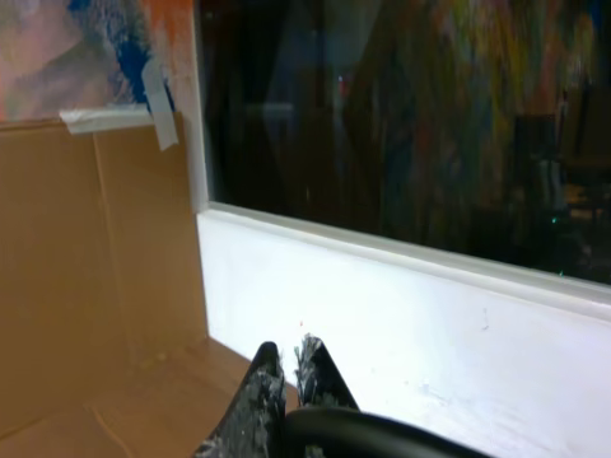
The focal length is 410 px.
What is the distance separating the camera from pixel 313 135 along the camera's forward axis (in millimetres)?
826

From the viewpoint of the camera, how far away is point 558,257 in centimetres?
59.9

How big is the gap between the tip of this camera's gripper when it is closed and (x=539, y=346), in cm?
59.7

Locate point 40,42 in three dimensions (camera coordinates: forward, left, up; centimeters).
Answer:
(73.1, 49.2, 34.6)

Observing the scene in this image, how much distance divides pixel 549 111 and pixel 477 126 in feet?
0.305

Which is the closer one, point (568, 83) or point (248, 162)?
point (568, 83)

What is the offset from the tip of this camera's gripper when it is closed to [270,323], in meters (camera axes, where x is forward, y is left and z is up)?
(0.867, 0.077, -0.186)

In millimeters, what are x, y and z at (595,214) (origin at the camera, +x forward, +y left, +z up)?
(561, -380, 19)

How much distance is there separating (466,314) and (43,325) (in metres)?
0.805

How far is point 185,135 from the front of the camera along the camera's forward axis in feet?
3.242

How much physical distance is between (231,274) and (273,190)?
9.65 inches

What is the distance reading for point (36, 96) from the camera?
2.436 feet

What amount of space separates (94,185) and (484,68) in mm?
754

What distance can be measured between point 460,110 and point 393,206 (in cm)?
19.4

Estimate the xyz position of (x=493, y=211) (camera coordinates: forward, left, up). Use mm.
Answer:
(641, -283, 26)

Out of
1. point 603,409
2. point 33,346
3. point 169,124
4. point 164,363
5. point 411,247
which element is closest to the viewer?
point 603,409

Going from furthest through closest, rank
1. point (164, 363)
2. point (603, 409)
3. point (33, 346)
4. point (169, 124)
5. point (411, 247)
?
point (164, 363), point (169, 124), point (33, 346), point (411, 247), point (603, 409)

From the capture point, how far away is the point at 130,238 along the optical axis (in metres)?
0.925

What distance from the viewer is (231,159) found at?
1.005 m

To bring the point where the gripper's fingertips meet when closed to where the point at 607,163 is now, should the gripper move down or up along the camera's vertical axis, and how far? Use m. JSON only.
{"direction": "up", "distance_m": 0.118}

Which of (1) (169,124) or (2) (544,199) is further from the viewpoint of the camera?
(1) (169,124)

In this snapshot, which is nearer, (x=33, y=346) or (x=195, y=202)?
(x=33, y=346)

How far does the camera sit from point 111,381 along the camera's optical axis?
3.107 feet

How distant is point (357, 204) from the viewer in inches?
31.34

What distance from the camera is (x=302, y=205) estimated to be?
34.92 inches

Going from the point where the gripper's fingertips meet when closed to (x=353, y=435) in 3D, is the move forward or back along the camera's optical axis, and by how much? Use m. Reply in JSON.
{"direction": "back", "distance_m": 0.042}

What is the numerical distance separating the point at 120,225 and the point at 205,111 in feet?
1.153
